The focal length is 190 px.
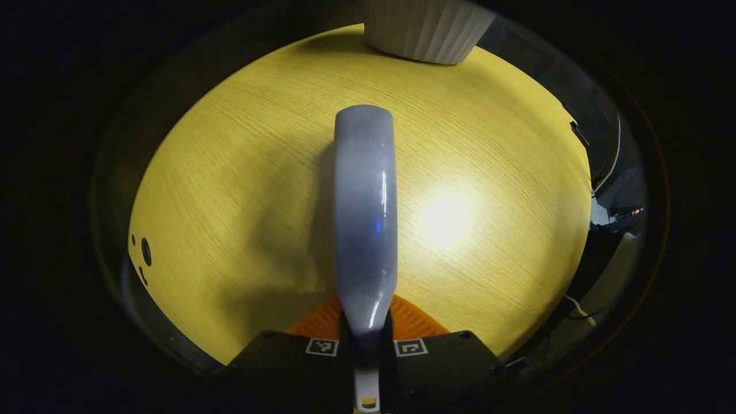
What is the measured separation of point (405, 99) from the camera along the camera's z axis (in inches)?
5.31

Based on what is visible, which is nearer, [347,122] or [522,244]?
[347,122]

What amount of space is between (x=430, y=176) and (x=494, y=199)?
6.2 cm

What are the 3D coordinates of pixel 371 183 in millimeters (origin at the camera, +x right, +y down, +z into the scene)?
(2, -15, 89)

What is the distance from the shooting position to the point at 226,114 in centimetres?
12.5

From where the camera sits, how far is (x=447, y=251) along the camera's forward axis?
0.398ft

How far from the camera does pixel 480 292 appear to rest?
0.119 metres

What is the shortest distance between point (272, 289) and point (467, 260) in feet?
0.492

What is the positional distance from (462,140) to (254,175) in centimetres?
17.3

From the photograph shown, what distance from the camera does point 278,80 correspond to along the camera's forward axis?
132 mm

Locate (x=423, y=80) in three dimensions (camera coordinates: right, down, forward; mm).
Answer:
(59, -153, 140)

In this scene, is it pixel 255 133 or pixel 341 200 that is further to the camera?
pixel 255 133

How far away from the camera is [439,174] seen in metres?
0.128

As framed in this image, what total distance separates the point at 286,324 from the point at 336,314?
0.058 metres

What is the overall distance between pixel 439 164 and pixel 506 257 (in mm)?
110

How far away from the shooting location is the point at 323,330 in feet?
0.245

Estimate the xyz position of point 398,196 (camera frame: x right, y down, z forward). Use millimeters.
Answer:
(21, -11, 124)

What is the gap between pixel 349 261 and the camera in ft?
0.289

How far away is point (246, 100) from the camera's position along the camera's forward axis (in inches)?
5.02

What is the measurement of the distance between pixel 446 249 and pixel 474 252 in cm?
2.7
